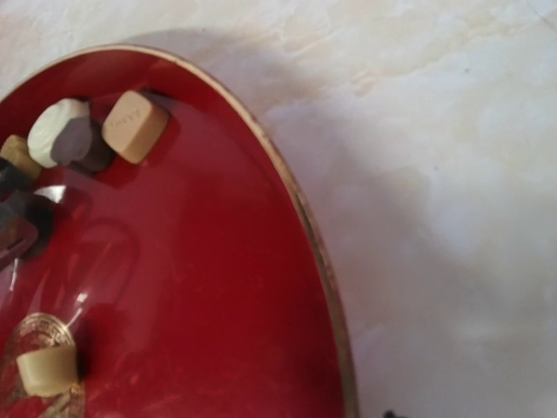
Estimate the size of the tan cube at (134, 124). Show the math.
Physical size ≈ 2.4 cm
Edge pixels: (117, 152), (149, 101)
Size in the image = √((149 - 117)² + (152 - 101)²) = 60 px
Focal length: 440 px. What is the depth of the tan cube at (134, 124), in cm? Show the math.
Distance from the camera = focal length × physical size / size in the image = 440 × 2.4 / 60 = 17.6 cm
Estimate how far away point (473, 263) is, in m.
0.110
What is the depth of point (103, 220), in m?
0.180
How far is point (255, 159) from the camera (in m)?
0.144
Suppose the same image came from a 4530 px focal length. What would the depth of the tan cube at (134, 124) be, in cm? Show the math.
Distance from the camera = focal length × physical size / size in the image = 4530 × 2.4 / 60 = 181.2 cm
